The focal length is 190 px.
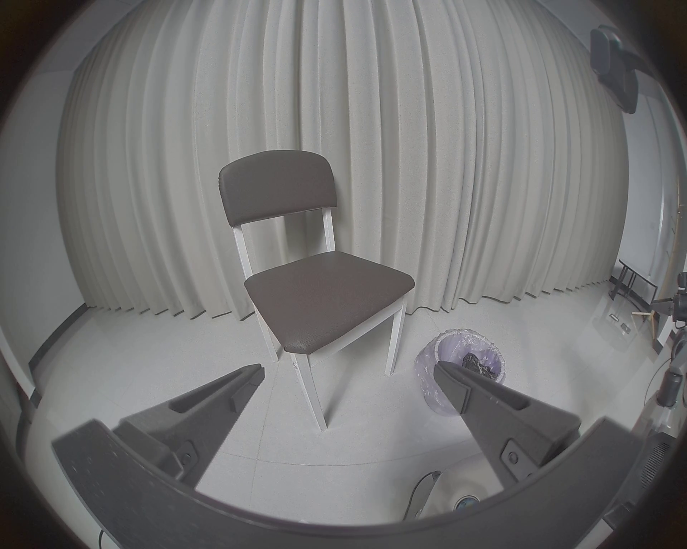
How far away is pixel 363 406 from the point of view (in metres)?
0.56

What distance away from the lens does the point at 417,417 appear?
1.639ft

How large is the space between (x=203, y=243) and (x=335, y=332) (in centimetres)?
92.2

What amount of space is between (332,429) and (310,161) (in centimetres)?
89.1

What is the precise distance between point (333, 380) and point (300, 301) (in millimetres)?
440

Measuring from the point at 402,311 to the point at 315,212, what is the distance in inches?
21.17

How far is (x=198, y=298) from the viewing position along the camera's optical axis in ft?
3.26

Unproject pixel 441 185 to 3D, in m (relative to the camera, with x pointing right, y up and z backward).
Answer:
(0.450, 0.414, -0.735)

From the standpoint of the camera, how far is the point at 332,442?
0.45 m

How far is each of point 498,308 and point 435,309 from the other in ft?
1.55

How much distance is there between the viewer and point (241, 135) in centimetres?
59.3

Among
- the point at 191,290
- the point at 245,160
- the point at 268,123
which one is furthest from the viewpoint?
the point at 191,290

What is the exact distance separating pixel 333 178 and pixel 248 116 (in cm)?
48.5

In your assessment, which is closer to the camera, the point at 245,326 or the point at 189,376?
the point at 189,376

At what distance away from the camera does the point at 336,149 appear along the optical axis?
0.65m

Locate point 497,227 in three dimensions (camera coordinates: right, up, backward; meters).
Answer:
(0.821, 0.257, -0.788)

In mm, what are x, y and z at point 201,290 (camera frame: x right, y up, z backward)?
(-825, -88, -917)

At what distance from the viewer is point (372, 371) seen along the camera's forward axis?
689 mm

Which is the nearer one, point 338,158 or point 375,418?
point 375,418

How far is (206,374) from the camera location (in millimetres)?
647

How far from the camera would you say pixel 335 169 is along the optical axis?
2.256 ft

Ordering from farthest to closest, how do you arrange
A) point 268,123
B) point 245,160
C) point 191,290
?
point 191,290 > point 268,123 > point 245,160
